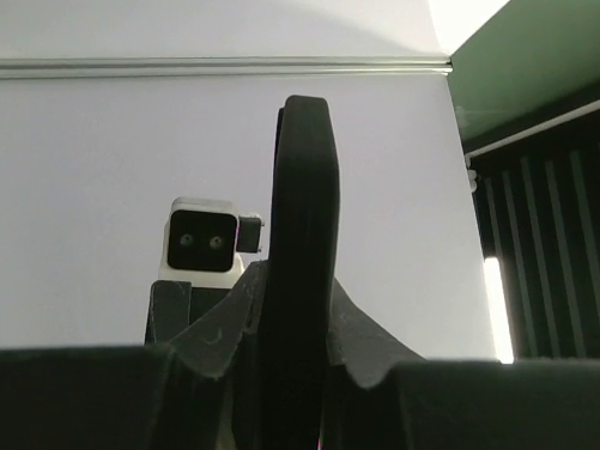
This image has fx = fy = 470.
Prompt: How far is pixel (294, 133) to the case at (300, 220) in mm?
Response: Around 20 millimeters.

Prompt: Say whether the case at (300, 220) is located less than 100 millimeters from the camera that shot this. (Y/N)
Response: Y.

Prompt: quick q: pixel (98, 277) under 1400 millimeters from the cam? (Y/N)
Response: Y.

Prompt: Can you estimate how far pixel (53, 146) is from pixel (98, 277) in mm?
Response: Around 245 millimeters.

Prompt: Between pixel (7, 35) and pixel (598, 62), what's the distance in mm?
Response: Around 1856 millimeters.

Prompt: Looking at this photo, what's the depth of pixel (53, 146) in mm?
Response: Around 818 millimeters.

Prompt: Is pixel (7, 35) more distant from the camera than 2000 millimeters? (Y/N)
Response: N.

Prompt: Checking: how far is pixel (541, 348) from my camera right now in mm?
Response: Around 2344 millimeters.

